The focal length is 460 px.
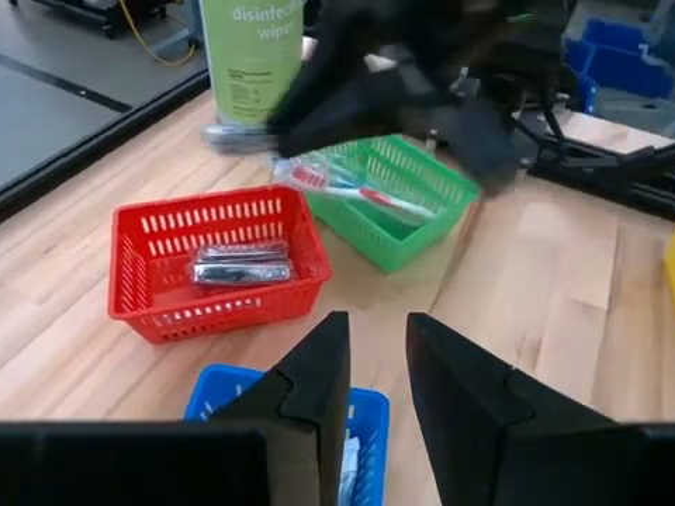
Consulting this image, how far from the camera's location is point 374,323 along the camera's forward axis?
1.215 ft

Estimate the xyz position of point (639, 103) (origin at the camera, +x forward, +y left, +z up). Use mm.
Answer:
(2373, -1586, 787)

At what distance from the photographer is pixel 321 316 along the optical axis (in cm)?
37.1

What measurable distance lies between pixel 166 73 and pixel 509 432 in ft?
8.849

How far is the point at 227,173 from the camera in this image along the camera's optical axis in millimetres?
492

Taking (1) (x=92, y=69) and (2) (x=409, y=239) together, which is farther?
(1) (x=92, y=69)

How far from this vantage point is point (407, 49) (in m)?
0.224

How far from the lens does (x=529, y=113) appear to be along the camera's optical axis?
1.806 feet

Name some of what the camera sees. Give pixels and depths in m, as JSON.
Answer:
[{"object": "red-handled toothbrush", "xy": [356, 191], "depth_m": 0.385}]

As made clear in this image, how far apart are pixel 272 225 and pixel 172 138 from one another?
20.7 cm

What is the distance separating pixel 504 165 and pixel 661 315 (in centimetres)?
31.5

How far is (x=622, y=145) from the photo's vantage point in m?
0.574

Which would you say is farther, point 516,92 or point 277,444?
point 516,92

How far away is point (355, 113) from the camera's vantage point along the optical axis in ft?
0.754

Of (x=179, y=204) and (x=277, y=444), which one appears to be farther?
(x=179, y=204)

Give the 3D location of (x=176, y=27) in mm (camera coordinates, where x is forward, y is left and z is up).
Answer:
(2776, 983, 1379)

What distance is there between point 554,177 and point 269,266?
34.2cm

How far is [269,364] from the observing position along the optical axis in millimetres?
339
